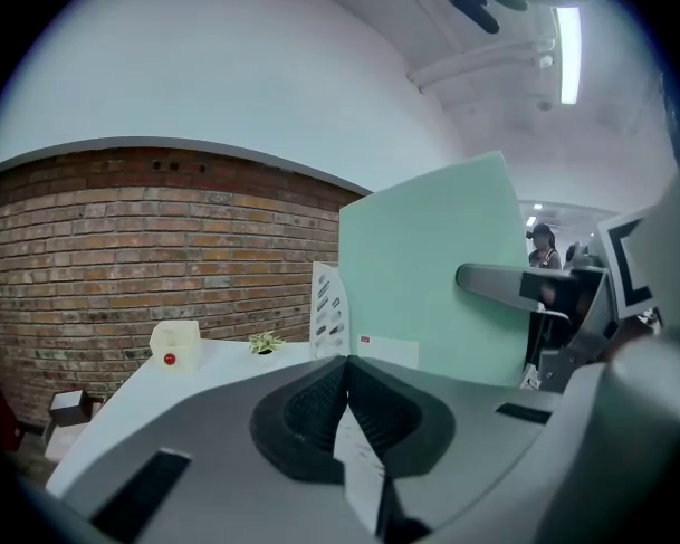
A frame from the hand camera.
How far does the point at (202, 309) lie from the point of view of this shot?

Roughly 58.9 centimetres from the viewpoint.

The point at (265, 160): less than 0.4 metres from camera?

No.

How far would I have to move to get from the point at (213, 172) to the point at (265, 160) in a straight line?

Looks like 21.6 centimetres.

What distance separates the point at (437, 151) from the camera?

Roughly 135.1 centimetres from the viewpoint.

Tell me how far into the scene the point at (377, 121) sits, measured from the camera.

Estimated at 82.4 centimetres.

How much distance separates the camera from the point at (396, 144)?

The point at (396, 144) sits about 96.0 centimetres away.

